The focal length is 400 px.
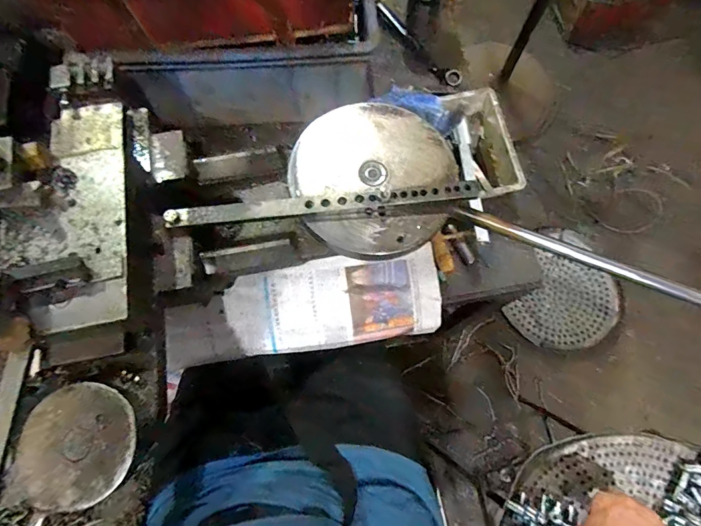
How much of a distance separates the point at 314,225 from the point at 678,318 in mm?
1320

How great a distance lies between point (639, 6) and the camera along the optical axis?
5.097 feet

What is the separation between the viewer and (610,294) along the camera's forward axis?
1.281m

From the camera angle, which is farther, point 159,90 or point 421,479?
point 159,90

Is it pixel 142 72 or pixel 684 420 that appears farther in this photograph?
pixel 684 420

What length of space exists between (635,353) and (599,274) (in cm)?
26.3

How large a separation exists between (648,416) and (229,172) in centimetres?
135.6

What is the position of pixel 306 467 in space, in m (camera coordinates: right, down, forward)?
(-0.053, 0.246, 0.480)

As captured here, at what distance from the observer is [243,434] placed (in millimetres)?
579

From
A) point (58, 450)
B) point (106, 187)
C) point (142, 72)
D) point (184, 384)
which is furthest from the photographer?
point (184, 384)

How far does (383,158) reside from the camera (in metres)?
0.475

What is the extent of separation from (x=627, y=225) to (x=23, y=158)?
1766mm

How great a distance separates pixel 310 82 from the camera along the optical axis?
1.919 feet

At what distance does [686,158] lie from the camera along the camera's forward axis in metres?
1.667

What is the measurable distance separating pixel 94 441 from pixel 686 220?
1.724 m

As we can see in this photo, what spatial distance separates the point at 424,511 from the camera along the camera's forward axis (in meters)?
0.467

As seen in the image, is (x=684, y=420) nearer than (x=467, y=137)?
No

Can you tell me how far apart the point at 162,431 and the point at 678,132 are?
2138mm

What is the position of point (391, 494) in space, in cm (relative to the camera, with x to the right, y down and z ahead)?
(4.7, 26.9, 46.4)

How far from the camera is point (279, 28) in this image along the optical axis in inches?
19.45

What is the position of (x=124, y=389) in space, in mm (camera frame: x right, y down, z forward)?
(-214, 120, 377)

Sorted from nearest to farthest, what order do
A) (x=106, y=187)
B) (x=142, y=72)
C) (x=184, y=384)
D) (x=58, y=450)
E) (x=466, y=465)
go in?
(x=58, y=450) → (x=106, y=187) → (x=142, y=72) → (x=184, y=384) → (x=466, y=465)

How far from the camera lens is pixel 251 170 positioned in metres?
0.494
